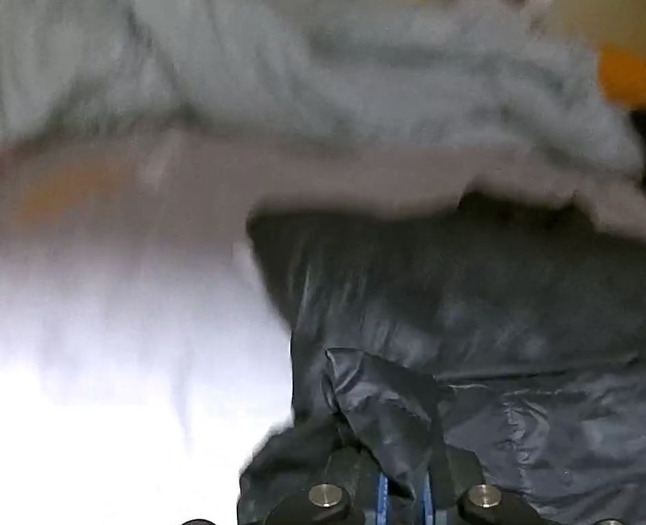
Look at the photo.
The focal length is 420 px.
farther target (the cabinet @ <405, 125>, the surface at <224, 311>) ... Not in frame
far object the surface at <235, 135> vs the surface at <398, 240> ... The surface at <235, 135>
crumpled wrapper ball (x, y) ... Not found
the surface at <264, 370>–the crumpled light blue-grey quilt @ <194, 54> distance ... 45.4 cm
